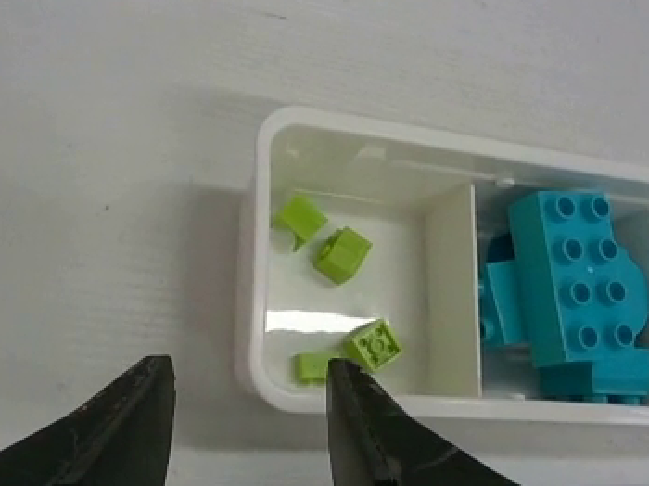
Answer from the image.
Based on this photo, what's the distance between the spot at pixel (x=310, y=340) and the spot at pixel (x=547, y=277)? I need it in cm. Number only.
9.1
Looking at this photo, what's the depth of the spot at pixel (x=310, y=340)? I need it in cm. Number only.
28.1
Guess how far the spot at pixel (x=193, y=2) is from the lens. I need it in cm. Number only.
30.7
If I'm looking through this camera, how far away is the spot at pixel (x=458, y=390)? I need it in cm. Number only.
26.9
